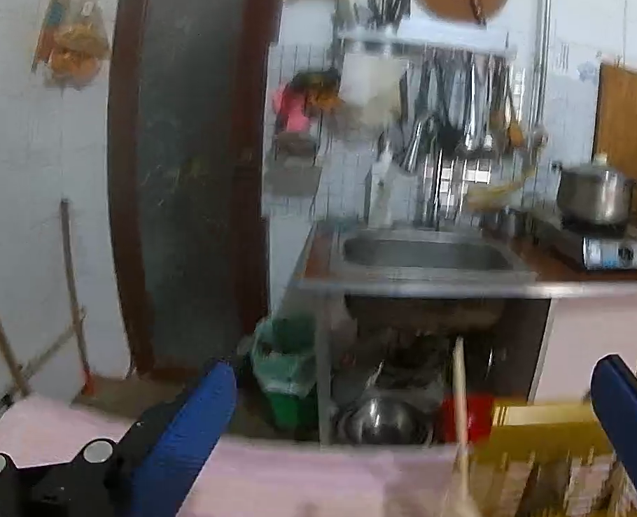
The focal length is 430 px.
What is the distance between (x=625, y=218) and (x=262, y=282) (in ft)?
4.123

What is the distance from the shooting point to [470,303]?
3.446 ft

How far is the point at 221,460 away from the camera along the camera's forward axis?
42.1 cm

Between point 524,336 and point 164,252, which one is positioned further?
point 164,252

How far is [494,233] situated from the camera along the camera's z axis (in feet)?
4.497

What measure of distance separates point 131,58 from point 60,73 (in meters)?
0.293

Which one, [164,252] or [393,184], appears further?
[164,252]

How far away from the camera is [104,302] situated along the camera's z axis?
1.677m

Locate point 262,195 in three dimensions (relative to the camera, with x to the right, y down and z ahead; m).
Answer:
(-0.201, -0.218, 1.505)

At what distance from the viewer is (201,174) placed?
4.953 ft

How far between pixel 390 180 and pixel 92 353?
1501 millimetres

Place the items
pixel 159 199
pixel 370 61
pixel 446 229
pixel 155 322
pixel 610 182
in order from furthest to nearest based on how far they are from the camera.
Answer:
pixel 155 322
pixel 159 199
pixel 446 229
pixel 370 61
pixel 610 182

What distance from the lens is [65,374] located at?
154.3 cm

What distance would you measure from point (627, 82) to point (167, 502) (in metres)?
1.830

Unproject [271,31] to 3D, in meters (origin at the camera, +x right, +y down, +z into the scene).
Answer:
(-0.190, -0.762, 1.328)

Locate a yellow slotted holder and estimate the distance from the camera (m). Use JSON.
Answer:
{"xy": [541, 502], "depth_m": 0.261}

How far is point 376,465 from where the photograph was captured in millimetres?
418

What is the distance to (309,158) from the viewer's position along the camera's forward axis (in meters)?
1.302
